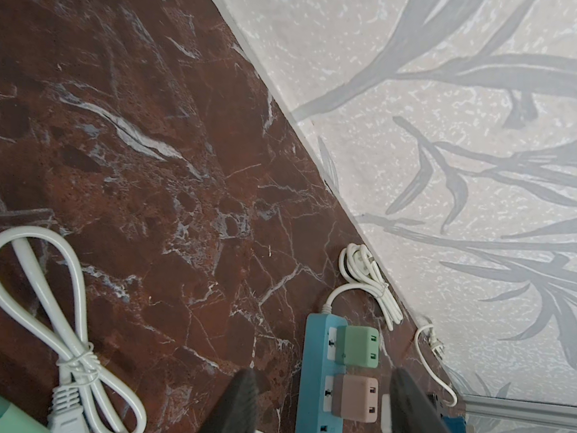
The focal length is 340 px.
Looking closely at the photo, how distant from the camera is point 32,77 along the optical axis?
0.26m

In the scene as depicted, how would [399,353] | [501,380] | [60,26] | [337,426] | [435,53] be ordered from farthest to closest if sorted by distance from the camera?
1. [501,380]
2. [399,353]
3. [337,426]
4. [435,53]
5. [60,26]

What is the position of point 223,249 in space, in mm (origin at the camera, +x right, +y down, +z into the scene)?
(-64, 31, 353)

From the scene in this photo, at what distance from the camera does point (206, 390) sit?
0.32 meters

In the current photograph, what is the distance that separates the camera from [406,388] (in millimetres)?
83

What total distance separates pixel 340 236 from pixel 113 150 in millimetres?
327

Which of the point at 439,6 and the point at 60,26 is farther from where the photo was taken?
the point at 439,6

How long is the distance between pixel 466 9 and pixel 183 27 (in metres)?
0.30

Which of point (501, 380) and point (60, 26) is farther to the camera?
point (501, 380)

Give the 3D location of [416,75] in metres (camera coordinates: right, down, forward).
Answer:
(0.159, -0.163, 0.391)

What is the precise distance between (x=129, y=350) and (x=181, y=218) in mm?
107

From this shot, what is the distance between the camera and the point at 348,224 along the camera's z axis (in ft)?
1.75

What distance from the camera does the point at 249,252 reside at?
379 millimetres

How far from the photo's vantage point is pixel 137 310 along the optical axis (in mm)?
286

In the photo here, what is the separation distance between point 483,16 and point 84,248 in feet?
1.38

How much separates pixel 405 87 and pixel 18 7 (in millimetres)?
374

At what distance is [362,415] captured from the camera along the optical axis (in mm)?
365

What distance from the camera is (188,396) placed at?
307 millimetres

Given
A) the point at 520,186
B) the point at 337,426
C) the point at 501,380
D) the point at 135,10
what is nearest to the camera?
the point at 135,10

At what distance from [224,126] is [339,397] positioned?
0.31 meters

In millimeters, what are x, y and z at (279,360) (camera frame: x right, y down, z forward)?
(-8, 149, 388)

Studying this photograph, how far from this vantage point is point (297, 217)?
44.7 cm

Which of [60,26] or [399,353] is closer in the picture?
[60,26]
